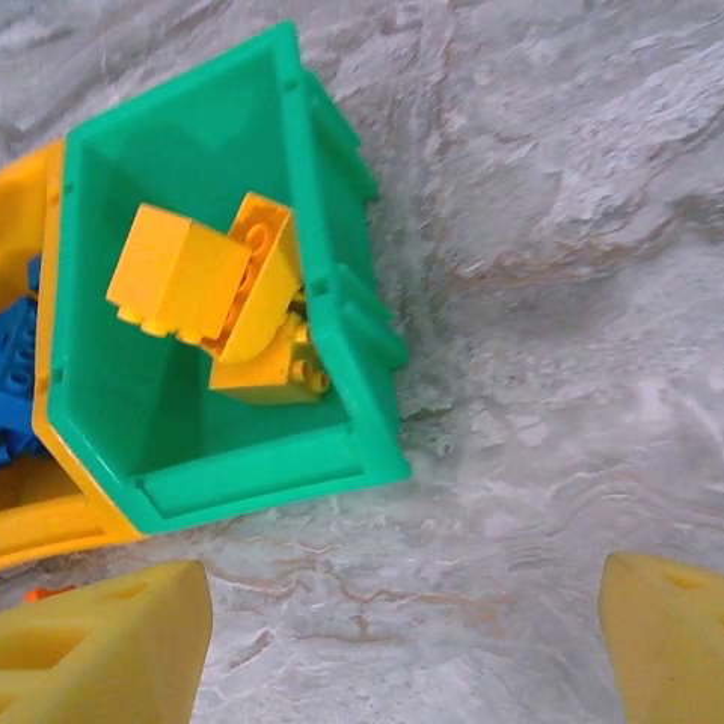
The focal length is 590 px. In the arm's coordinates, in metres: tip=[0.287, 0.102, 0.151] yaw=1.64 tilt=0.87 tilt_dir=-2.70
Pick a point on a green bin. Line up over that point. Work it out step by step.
Green bin: pixel (248, 144)
Where the gripper would land: (554, 579)
Offset right in the picture ≈ -0.114 m
Offset up in the picture ≈ 0.195 m
Picture right, in the arm's axes = (cos(yaw), sin(yaw)) = (cos(1.64), sin(1.64)) = (-0.069, 0.998)
Picture up, in the arm's axes = (-sin(yaw), cos(yaw)) = (-0.998, -0.069)
Move = offset right × picture right + offset up × picture up = -0.114 × (-0.069, 0.998) + 0.195 × (-0.998, -0.069) = (-0.187, -0.127) m
New position = tip + move = (0.287, 0.102) + (-0.187, -0.127) = (0.100, -0.025) m
Length of the move = √((-0.187)² + (-0.127)²) = 0.226 m
Already lined up (within 0.02 m)? 0.226 ≥ 0.02, so no
